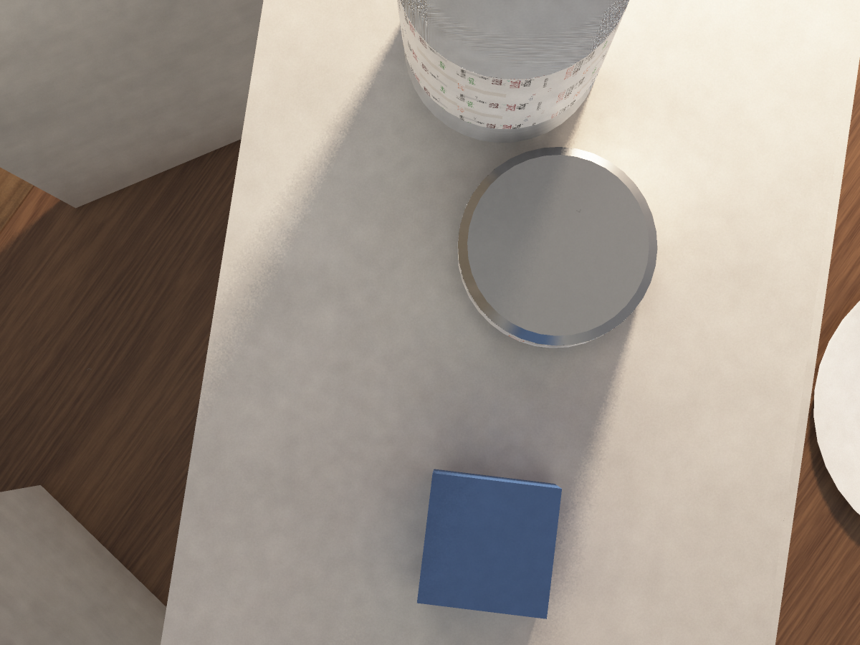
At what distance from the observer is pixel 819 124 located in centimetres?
81.1

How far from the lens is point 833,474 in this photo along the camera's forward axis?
54.51 inches

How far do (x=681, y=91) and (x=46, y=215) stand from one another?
29.06 inches

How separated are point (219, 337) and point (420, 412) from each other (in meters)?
0.095

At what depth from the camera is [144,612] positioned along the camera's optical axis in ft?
4.370

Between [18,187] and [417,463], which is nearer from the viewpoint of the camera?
[417,463]

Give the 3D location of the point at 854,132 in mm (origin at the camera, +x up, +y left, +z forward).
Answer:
(148, -330, 1421)

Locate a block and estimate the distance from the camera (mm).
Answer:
(489, 544), 750 mm

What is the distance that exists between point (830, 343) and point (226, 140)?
0.487 m

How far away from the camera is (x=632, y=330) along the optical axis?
2.650 feet

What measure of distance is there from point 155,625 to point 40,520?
0.370 ft

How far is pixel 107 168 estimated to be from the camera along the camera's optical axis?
52.14 inches

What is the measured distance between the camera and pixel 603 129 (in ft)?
2.664

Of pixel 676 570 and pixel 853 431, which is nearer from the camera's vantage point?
pixel 676 570

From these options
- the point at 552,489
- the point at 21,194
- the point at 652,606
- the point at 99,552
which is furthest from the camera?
the point at 21,194

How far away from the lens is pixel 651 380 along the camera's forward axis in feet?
2.646

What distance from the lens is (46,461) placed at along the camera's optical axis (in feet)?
4.647

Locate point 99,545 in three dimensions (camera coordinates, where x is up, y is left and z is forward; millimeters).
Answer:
(-171, 253, 1403)
